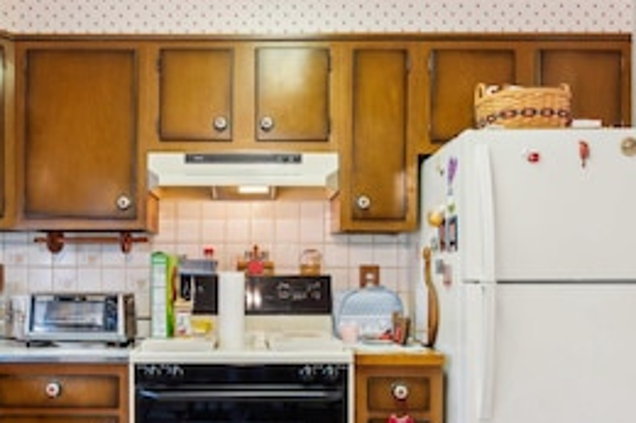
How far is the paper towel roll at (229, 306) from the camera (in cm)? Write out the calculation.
Edge pixels: (231, 271), (230, 350)
True size ≈ 28.8 cm
Size in pixels = √((231 - 230)² + (350 - 271)²) = 79 px
Focal length ≈ 670 px
Distance = focal length · true size / size in pixels = 670 · 28.8 / 79 = 244.3 cm
